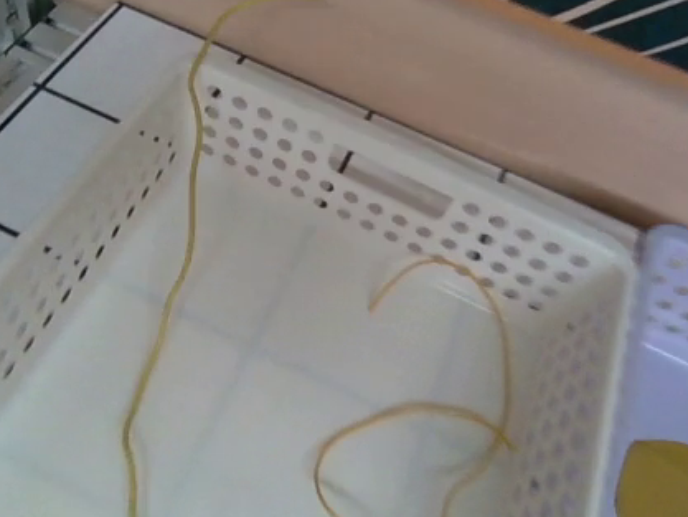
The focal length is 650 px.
Q1. How far does the camera sit from the spot at (573, 436)?
A1. about 29.9 centimetres

Q2. Tell me which of the spot at (66, 511) and the spot at (462, 240) sits nearer to the lens.
A2. the spot at (66, 511)

Q3. By how much does the camera's distance to the spot at (93, 32) exceed its distance to the spot at (212, 326)?
A3. about 9.4 centimetres

